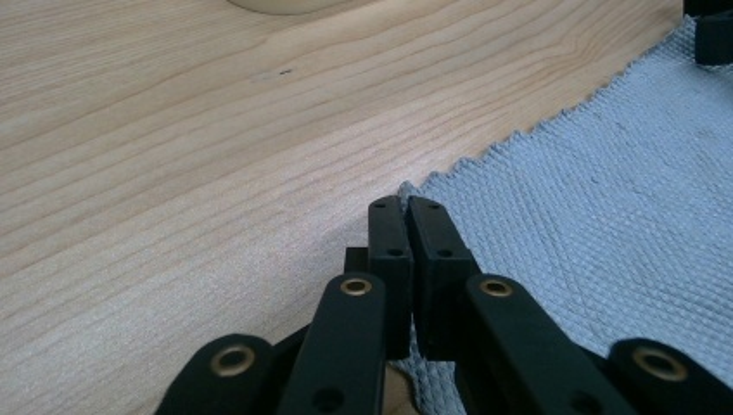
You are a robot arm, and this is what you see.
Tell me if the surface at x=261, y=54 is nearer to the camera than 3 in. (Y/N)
N

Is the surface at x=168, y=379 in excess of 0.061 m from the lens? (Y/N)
Y

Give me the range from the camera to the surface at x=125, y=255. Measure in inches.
Depth: 4.1 in.

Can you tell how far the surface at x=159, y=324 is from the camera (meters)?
I'd say 0.096 m.

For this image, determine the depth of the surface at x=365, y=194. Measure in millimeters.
Its depth is about 125 mm.

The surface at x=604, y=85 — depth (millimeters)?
Roughly 173 mm from the viewpoint.

